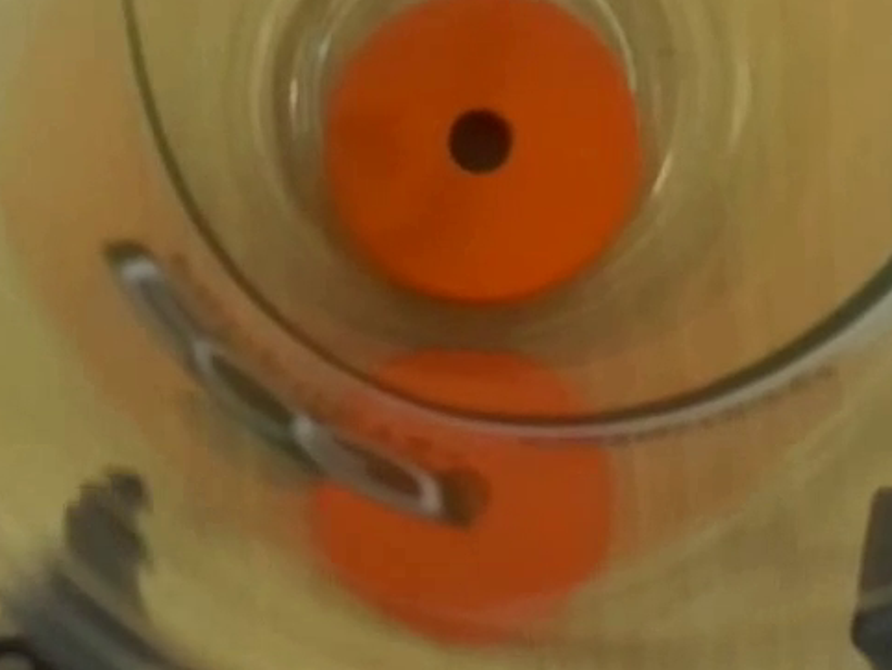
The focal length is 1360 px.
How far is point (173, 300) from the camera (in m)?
0.173
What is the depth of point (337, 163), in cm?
16.0
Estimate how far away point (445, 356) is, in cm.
17.0
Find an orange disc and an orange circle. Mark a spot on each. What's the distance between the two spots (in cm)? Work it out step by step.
Orange disc: at (469, 578), depth ≈ 17.0 cm
Orange circle: at (476, 213), depth ≈ 15.8 cm
Gap across the image ≈ 4.4 cm
Depth gap = 17.0 − 15.8 = 1.2 cm
Total distance = √(gap across the image² + depth gap²) = √(4.4² + 1.2²) = 4.6 cm
